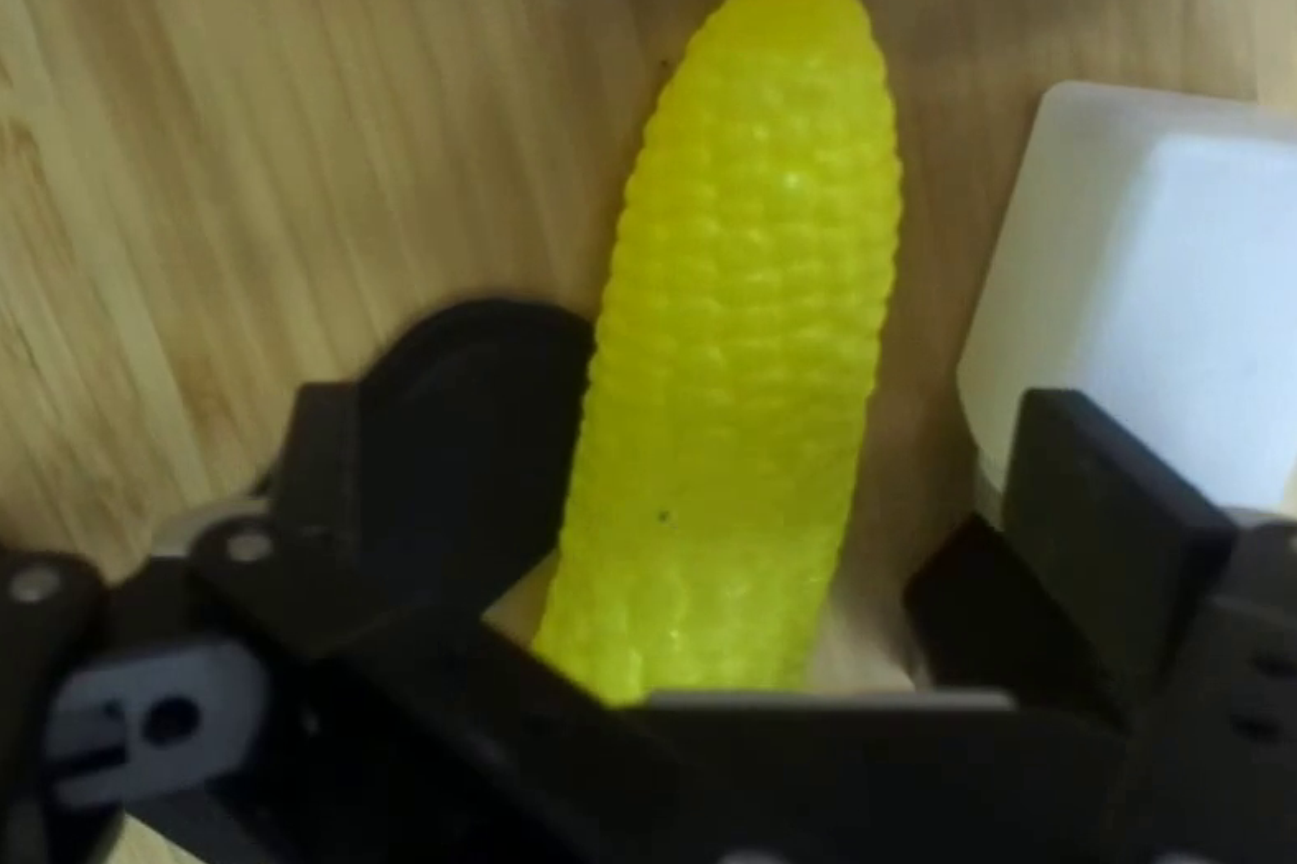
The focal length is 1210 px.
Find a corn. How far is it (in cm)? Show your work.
Location: (731, 343)
Endpoints: (596, 314), (877, 370)
Apparent size = √((877 − 596)² + (370 − 314)²) = 287 px
Actual size ≈ 4.2 cm
Distance = focal length × actual size ÷ apparent size = 1210 × 4.2 ÷ 287 = 17.7 cm
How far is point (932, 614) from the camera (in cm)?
21.6
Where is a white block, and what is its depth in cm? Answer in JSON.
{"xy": [1210, 278], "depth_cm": 16.2}
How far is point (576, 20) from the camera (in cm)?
18.8
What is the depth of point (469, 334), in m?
0.207
